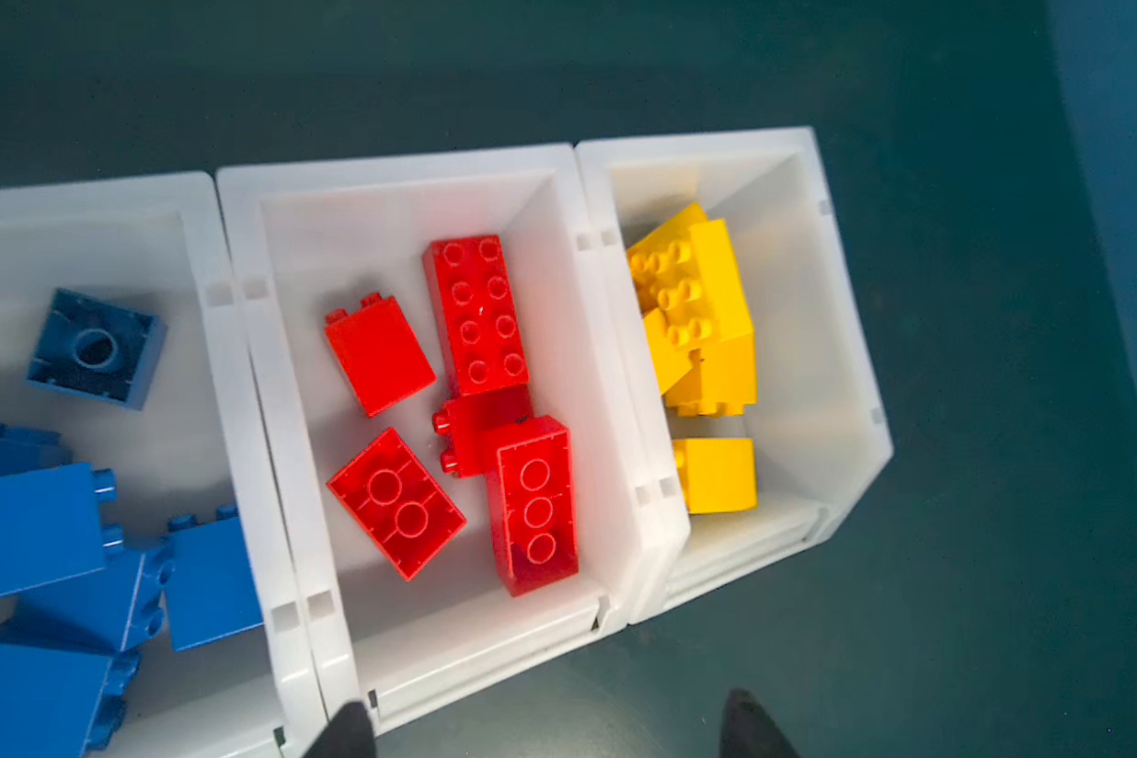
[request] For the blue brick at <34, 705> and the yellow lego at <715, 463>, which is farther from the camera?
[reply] The yellow lego, I'd say.
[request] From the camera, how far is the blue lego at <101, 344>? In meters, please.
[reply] Maybe 0.215 m.
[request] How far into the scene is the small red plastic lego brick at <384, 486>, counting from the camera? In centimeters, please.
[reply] 24.5 cm.
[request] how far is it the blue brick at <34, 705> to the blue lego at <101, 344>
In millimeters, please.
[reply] About 106 mm.
